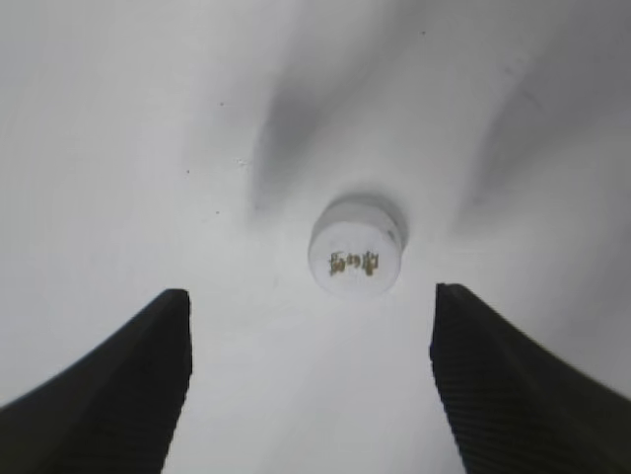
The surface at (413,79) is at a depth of 13.4 centimetres.
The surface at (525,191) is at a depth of 14.2 centimetres.
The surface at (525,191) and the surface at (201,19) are 10.4 centimetres apart.
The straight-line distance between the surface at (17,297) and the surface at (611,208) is 20.6 centimetres.
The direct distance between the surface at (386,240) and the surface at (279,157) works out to 4.1 centimetres.
